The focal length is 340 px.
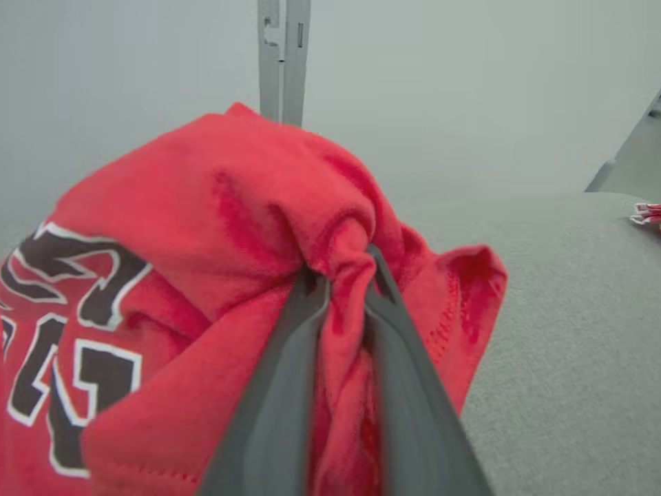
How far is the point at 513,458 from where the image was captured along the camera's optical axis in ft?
0.676

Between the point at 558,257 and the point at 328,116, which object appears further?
the point at 328,116

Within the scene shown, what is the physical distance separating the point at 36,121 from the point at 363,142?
0.551 metres

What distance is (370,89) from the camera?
0.604 metres

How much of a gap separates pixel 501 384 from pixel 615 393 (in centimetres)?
9.2

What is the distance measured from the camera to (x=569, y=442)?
0.709ft

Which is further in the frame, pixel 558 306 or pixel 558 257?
pixel 558 257

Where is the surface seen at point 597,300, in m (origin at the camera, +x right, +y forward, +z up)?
(0.257, 0.314, -0.051)

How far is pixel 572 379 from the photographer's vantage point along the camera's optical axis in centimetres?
25.0

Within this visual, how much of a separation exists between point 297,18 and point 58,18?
0.323 meters

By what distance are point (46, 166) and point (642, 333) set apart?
2.694 ft

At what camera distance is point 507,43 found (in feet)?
2.017

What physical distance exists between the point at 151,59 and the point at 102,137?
0.155 metres

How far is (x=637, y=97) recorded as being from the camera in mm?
816

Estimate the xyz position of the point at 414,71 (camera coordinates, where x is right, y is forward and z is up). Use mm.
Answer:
(155, 603, 327)

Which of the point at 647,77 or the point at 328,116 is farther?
the point at 647,77

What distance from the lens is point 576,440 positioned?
0.715 ft

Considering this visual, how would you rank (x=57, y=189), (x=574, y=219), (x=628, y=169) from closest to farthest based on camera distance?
(x=574, y=219), (x=57, y=189), (x=628, y=169)

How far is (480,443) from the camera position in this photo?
210mm

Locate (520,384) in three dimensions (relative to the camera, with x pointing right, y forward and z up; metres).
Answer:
(0.138, 0.242, -0.099)

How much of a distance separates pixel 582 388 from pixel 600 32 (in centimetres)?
78.6

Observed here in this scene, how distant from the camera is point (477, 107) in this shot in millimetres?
696

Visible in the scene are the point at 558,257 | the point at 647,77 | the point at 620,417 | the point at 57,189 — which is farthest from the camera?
the point at 647,77
